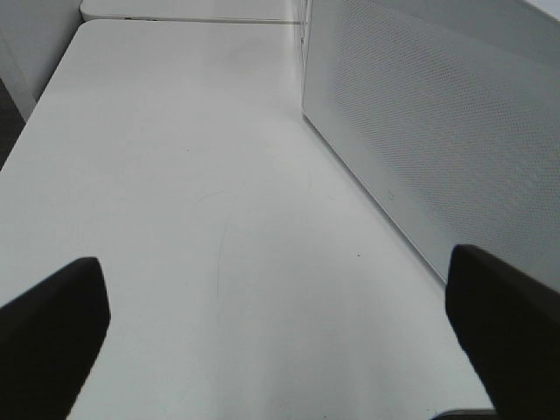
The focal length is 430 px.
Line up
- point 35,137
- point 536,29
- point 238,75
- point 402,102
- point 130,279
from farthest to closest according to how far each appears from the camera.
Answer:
point 238,75 → point 35,137 → point 130,279 → point 402,102 → point 536,29

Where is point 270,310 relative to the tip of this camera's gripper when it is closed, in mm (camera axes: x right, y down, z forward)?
(-7, 73, 259)

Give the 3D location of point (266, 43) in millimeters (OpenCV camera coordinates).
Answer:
(-18, -226, 664)

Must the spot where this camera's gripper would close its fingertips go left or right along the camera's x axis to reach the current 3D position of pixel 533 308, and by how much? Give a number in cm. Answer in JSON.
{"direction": "right", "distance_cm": 5.1}

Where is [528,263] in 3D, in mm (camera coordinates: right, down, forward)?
(170, 50, 297)

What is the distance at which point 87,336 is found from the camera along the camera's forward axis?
0.110 metres

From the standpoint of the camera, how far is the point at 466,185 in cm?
32.6

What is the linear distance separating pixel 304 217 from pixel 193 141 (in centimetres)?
17.1

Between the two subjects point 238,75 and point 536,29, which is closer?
point 536,29

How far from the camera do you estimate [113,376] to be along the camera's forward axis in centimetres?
34.0

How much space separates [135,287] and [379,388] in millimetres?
224

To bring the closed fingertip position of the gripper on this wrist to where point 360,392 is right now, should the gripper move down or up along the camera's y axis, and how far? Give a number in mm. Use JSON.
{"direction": "down", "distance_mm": 125}

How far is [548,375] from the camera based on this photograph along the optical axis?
8.2 cm

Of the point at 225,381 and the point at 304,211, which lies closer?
the point at 225,381

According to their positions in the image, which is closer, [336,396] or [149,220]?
[336,396]

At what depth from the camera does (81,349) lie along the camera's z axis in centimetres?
10.7

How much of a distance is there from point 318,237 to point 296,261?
0.119 feet

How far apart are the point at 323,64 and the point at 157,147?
0.214m

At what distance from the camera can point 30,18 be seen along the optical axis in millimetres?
556

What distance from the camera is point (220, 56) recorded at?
63.8 centimetres

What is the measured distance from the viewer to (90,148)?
0.505m

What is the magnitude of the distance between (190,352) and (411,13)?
1.029 ft

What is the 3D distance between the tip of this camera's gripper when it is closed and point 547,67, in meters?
0.213

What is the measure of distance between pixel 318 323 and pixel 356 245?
0.300ft

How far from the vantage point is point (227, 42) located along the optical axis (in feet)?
2.174

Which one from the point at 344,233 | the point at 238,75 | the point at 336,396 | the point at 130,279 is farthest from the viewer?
the point at 238,75

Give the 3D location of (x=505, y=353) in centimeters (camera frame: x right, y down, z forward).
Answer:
(5.0, 3.6, 9.7)
